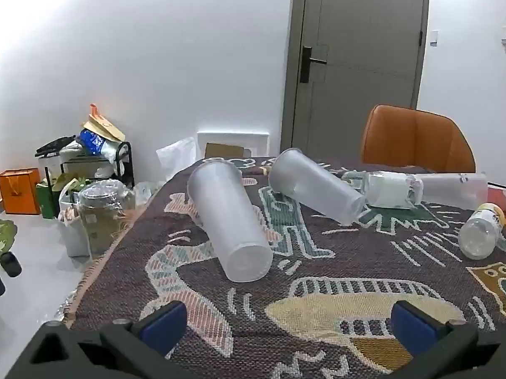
If I want to set a napkin beside the cup on the side away from the plastic bottle at pixel 480,233, which side of the cup is that in the image, left or right?
Answer:
left
If I want a cropped picture showing the cup without the plastic bottle at pixel 480,233, should I cut from the right or left side?
Answer:
right
